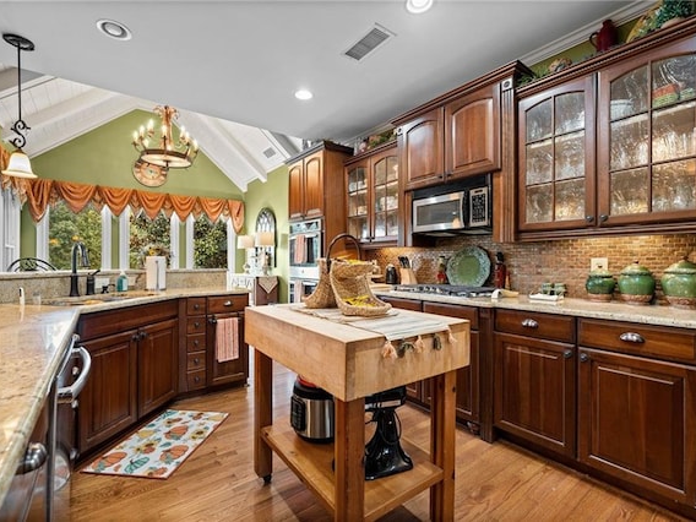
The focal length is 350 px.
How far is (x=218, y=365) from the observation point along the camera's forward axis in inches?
127

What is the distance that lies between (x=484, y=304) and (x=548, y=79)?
1.58 m

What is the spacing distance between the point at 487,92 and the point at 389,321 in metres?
2.14

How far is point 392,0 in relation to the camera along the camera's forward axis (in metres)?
2.14

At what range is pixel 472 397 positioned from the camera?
247 cm

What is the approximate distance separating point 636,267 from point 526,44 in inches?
69.9

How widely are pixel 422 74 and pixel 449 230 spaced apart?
136 cm

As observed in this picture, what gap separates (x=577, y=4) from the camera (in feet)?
7.28

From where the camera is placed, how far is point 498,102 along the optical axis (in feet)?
8.65

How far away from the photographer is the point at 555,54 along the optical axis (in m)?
2.67

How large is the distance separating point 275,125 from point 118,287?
2.44 metres

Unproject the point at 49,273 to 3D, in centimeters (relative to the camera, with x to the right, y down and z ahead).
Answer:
(-213, 9, 250)

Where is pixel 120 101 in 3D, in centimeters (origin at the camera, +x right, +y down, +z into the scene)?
(-413, -290, 637)

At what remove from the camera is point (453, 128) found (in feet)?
9.56

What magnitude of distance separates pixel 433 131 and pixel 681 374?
7.70ft

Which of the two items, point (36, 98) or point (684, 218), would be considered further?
point (36, 98)

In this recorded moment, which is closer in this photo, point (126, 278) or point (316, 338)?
point (316, 338)

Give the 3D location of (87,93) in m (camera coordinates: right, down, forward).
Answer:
(-4.18, -2.68, 5.63)

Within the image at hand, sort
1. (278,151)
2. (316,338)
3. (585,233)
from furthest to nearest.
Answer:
(278,151)
(585,233)
(316,338)

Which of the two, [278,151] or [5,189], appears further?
[278,151]

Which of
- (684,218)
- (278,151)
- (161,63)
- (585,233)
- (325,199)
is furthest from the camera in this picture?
(278,151)

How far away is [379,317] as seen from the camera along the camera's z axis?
1580mm

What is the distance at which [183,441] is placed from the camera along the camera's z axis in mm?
2353
